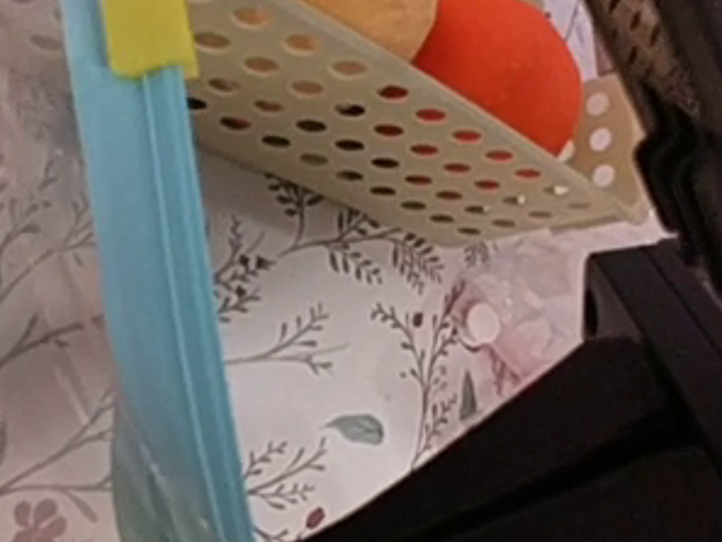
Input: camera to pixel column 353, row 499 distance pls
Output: ~0.265 m
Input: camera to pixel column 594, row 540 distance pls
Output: ~0.090 m
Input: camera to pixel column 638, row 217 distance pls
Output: ~0.268 m
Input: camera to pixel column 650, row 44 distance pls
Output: ~0.067 m
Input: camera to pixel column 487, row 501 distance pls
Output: ~0.101 m
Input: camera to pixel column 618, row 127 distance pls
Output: ~0.284 m
